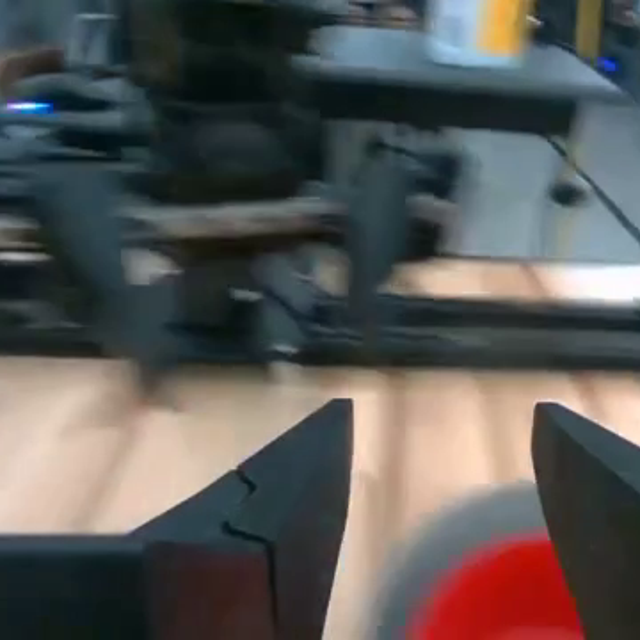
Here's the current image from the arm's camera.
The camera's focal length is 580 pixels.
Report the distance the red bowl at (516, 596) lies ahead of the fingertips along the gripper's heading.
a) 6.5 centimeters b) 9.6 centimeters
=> a) 6.5 centimeters
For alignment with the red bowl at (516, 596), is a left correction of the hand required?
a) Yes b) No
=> b) No
